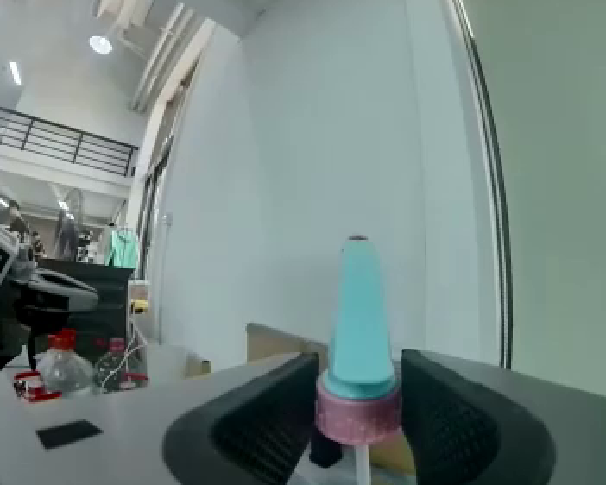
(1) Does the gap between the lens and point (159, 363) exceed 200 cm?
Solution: no
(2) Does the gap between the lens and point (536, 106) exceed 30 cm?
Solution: yes
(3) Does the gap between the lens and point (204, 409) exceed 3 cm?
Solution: yes
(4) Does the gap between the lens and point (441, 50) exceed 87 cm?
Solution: no
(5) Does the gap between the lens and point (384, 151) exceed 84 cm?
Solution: no
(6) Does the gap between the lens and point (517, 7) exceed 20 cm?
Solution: yes
